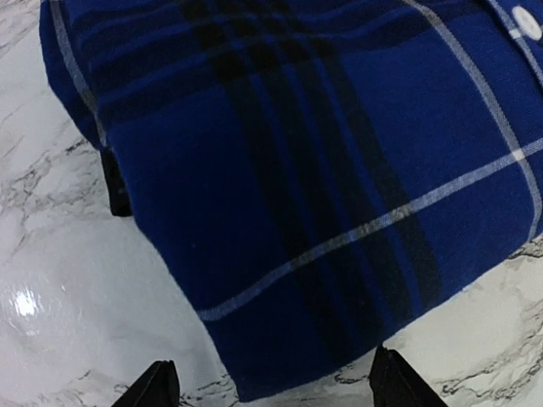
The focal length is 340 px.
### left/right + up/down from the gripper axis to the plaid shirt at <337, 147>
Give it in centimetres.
The sideways and vertical offset from the gripper's axis to the plaid shirt at <337, 147> is 1.5 cm right and 6.8 cm up.

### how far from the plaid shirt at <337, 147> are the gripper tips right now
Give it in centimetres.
The plaid shirt at <337, 147> is located 7.0 cm from the end effector's fingertips.

